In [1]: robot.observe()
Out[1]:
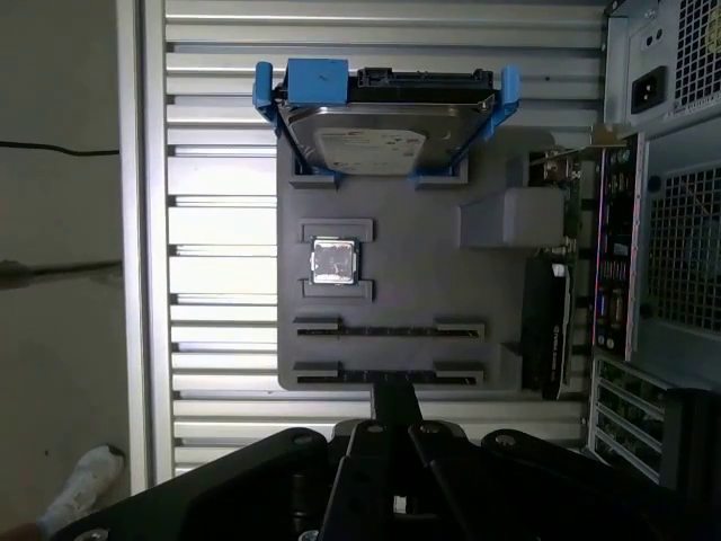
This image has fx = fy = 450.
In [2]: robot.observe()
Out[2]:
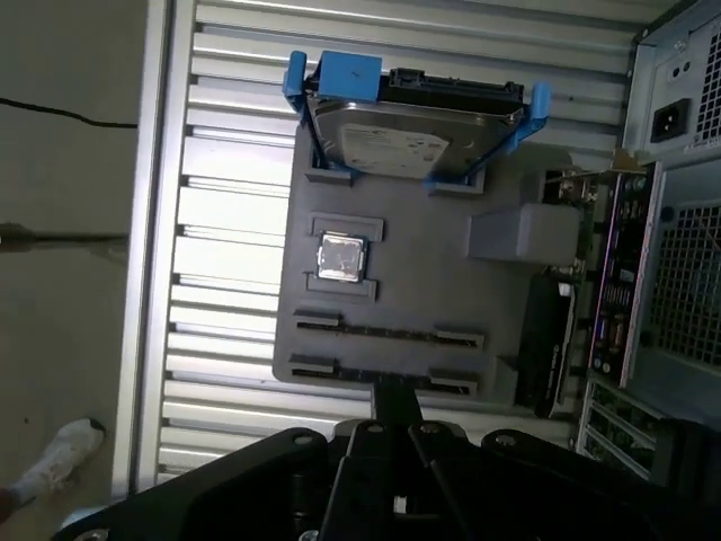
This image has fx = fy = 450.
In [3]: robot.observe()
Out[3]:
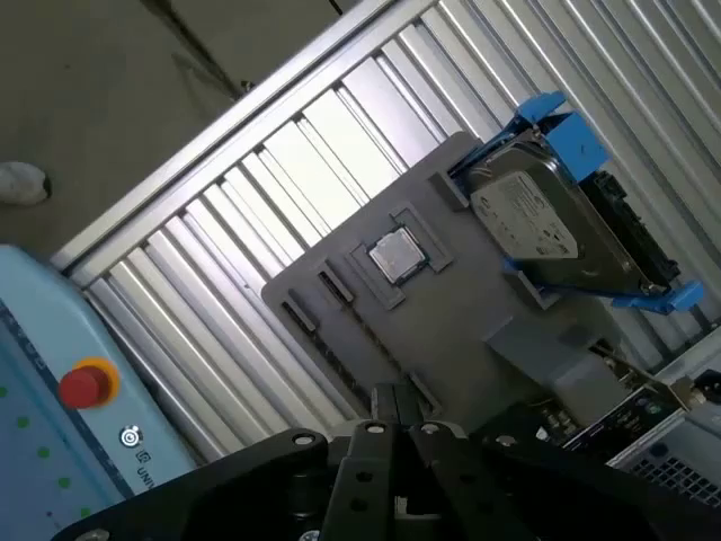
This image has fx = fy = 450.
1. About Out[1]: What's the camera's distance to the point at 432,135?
~23.7cm.
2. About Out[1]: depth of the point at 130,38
~34.2cm.
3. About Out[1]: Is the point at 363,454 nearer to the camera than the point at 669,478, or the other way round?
The point at 363,454.
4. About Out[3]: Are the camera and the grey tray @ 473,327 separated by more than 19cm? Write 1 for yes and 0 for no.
1
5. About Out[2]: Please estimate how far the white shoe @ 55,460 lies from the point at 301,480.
~130.9cm.
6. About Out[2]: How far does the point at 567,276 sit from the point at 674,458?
~11.6cm.
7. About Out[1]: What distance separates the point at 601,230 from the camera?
~34.3cm.
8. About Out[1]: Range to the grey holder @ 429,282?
~35.2cm.
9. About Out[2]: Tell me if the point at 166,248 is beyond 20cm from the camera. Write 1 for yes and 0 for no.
1
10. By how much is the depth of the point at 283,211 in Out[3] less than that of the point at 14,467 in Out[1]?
85.1cm.
